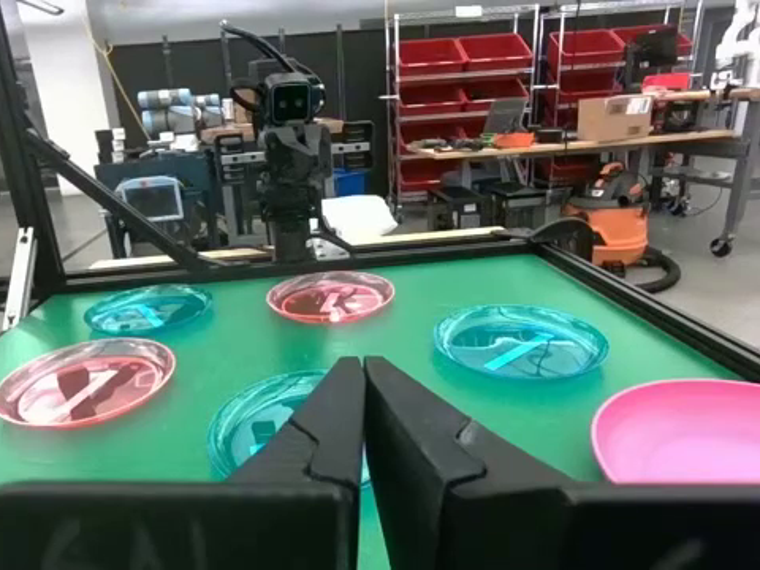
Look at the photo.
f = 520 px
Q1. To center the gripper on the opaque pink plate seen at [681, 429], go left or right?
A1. Hmm, right.

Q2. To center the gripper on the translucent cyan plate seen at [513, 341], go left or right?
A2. Hmm, right.

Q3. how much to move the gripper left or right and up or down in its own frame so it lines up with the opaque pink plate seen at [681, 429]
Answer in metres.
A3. In the end effector's frame, pointing the fingers straight at the opaque pink plate seen at [681, 429] calls for a shift of 0.246 m right and 0.161 m down.

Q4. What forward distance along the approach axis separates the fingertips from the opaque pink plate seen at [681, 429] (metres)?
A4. Looks like 0.200 m.

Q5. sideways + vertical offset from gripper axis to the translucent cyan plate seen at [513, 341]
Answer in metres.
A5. It's 0.190 m right and 0.173 m down in the gripper's frame.

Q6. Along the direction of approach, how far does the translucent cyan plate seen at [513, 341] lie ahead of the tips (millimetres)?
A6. Looks like 361 mm.

